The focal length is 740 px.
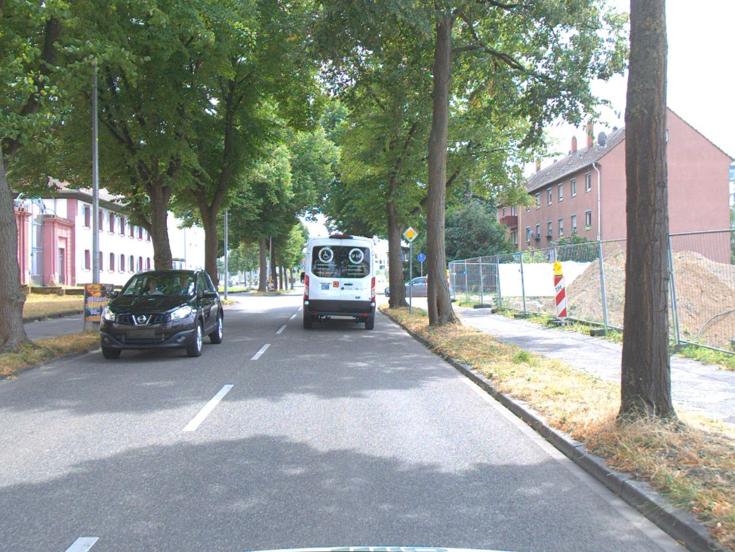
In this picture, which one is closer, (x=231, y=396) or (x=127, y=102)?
(x=231, y=396)

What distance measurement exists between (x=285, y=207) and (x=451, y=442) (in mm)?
52152

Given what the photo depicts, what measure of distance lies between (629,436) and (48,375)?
353 inches

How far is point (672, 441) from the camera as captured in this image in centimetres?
574

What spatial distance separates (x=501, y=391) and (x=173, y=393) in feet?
13.7

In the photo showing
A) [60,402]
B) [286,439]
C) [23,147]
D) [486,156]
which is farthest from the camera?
[486,156]

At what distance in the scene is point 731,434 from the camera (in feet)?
20.0

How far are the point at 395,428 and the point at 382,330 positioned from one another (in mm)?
12958

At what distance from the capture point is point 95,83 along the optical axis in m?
14.5

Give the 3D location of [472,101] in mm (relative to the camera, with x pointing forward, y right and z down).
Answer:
(19654, 2761, -4392)

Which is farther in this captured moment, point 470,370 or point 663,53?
point 470,370

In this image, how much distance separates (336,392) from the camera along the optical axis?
379 inches

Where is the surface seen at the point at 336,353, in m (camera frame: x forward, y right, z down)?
(14.38, -0.61, 1.44)

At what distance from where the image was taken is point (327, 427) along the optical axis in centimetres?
735

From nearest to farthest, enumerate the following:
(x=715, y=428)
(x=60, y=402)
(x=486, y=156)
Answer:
1. (x=715, y=428)
2. (x=60, y=402)
3. (x=486, y=156)

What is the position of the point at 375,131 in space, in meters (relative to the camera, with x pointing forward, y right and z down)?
(28.55, 0.29, -5.28)

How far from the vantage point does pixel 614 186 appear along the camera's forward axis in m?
53.6

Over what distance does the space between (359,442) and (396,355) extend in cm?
733

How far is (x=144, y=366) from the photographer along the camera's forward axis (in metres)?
12.6

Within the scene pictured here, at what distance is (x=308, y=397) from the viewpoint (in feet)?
30.3

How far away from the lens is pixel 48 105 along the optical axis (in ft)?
44.4

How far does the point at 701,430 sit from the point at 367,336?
1320 cm
